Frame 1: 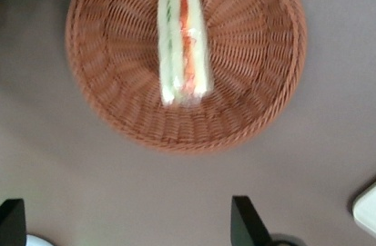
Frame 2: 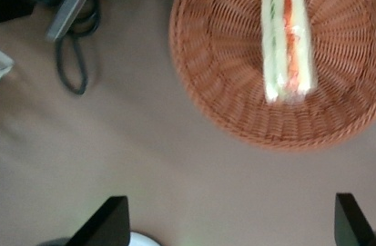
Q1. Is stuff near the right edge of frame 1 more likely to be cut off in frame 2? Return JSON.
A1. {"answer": "yes"}

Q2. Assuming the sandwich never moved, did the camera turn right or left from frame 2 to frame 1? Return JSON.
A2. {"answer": "right"}

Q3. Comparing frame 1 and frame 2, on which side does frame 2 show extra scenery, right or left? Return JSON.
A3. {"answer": "left"}

